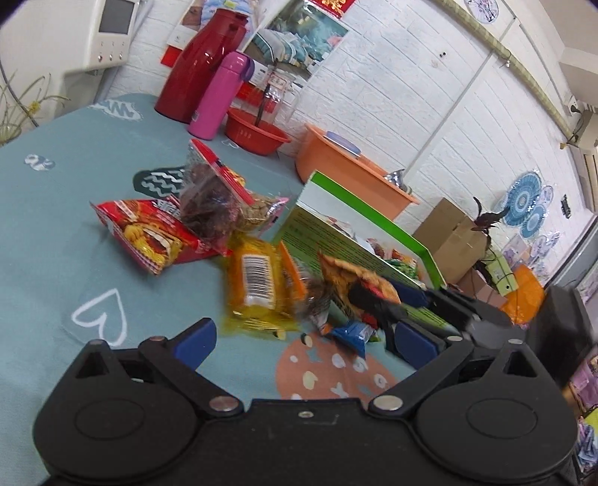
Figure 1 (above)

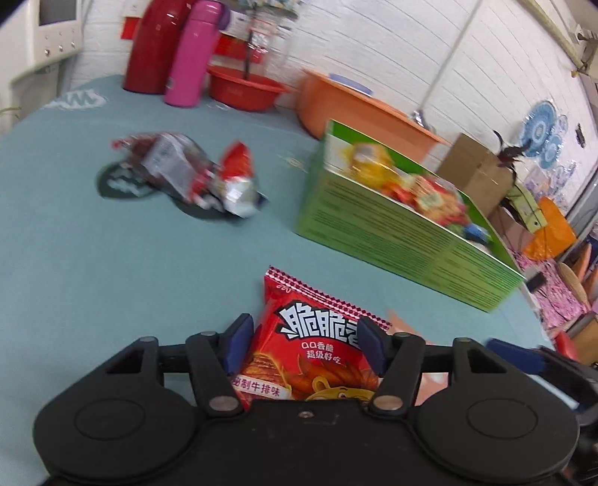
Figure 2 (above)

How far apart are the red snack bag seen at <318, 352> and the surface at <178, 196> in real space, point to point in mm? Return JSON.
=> {"value_mm": 178}
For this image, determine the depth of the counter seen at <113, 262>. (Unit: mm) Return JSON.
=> {"value_mm": 153}
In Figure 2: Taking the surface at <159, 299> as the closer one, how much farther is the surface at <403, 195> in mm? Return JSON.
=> {"value_mm": 158}
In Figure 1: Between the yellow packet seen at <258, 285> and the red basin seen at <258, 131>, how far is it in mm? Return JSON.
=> {"value_mm": 449}
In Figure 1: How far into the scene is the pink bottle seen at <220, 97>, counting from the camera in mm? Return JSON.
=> {"value_mm": 470}
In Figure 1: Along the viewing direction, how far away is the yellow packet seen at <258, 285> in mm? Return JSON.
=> {"value_mm": 222}
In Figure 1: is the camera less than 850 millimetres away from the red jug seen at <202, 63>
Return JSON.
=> {"value": true}
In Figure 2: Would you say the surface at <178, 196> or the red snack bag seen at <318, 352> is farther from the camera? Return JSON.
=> {"value": "surface at <178, 196>"}
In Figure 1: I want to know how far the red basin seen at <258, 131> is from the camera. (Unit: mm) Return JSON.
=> {"value_mm": 555}
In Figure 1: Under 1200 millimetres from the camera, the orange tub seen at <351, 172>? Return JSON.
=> {"value": true}
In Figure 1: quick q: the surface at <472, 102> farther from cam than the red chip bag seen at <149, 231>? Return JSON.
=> {"value": true}
